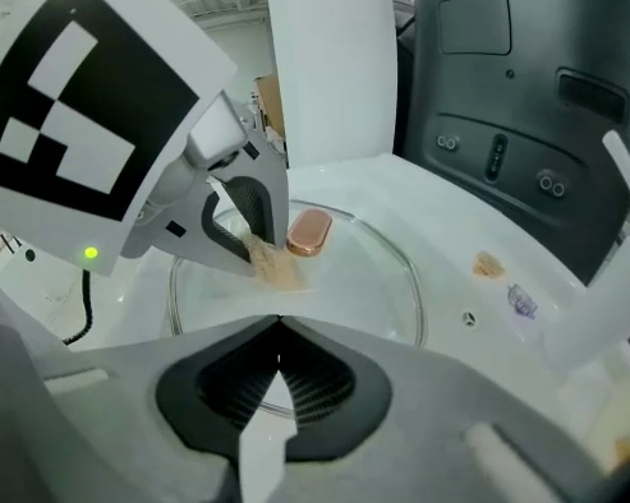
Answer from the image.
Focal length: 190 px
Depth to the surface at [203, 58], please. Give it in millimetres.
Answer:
Its depth is about 44 millimetres.
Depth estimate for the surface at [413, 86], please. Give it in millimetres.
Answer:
It's 367 millimetres away.
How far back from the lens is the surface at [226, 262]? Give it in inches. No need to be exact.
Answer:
Looks like 5 inches.
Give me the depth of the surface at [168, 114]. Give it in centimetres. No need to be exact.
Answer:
I'd say 5 centimetres.
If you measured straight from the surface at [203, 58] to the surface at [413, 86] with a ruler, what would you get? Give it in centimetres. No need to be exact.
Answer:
Best guess: 56 centimetres.
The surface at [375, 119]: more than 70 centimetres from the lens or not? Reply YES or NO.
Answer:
NO
